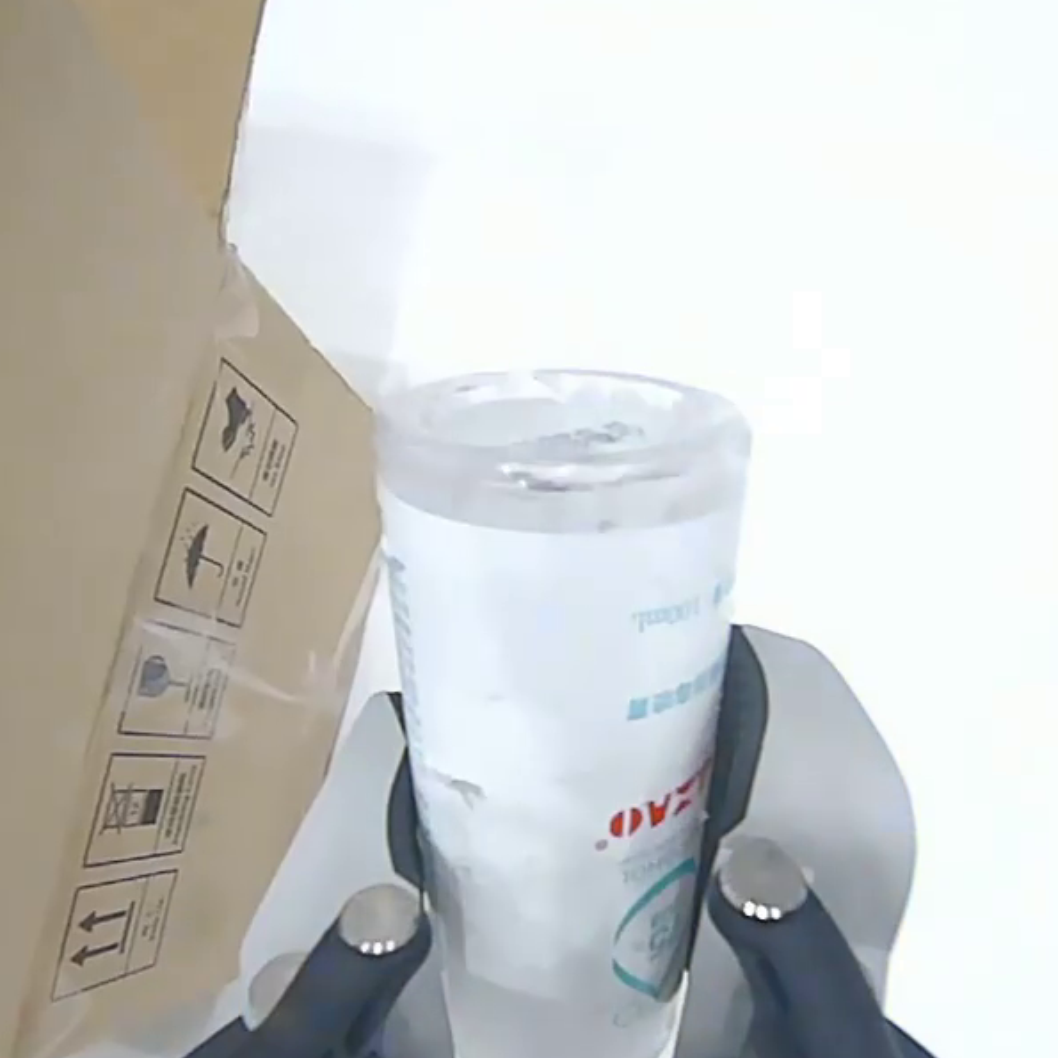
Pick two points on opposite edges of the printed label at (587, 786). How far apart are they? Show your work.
Actual span ≈ 3.4 cm
Opposite edges: (413, 778), (704, 793)
Span in pixels = √((704 − 413)² + (793 − 778)²) = 291 px
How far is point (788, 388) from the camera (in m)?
0.38
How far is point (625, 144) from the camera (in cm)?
39.6
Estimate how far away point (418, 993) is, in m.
0.08
